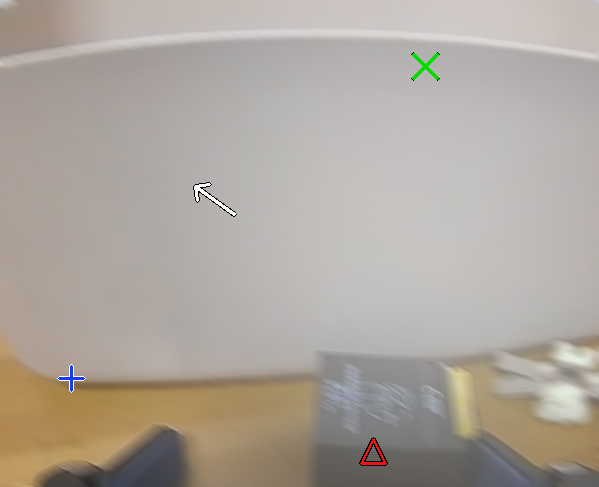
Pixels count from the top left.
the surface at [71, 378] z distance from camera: 0.17 meters.
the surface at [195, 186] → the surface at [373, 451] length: 0.08 meters.
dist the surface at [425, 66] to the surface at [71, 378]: 0.15 meters.
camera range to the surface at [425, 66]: 0.11 meters.
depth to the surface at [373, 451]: 0.12 meters.
